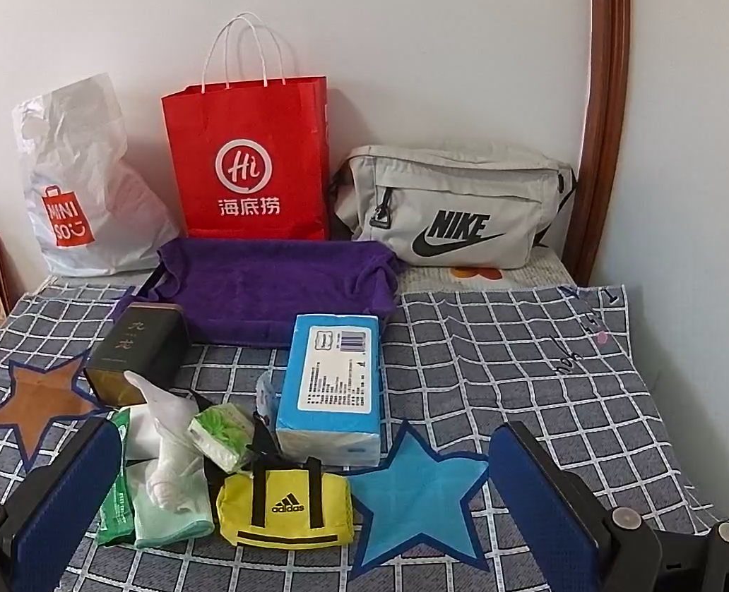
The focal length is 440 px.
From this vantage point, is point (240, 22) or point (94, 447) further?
point (240, 22)

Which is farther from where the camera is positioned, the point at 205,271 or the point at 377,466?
the point at 205,271

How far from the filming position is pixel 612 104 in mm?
626

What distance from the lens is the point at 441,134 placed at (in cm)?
71.1

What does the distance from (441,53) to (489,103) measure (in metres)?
0.12

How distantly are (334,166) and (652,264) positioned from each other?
56.5cm

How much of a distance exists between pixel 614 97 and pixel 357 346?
2.062 ft

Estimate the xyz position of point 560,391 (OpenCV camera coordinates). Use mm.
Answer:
(229, 108, 459)

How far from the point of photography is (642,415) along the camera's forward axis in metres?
0.42

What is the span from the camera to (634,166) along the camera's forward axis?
621mm

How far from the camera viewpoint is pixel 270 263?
0.66 m

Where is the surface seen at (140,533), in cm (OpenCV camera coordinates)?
(-16.9, 18.9, 27.1)

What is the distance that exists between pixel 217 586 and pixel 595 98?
2.863 feet

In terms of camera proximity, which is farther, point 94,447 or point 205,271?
point 205,271

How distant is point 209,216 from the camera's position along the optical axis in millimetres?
650

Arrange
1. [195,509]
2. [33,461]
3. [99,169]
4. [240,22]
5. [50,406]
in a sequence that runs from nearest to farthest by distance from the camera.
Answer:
[195,509] < [33,461] < [50,406] < [99,169] < [240,22]

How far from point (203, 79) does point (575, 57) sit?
0.66m

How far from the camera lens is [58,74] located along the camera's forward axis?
0.58m

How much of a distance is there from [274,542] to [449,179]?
1.738 ft

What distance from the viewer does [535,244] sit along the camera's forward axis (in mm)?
769

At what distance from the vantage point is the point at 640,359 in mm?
623

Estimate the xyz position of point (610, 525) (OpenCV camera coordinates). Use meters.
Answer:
(0.051, 0.045, 0.068)

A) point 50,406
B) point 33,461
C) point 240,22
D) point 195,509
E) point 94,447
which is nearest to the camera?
point 94,447
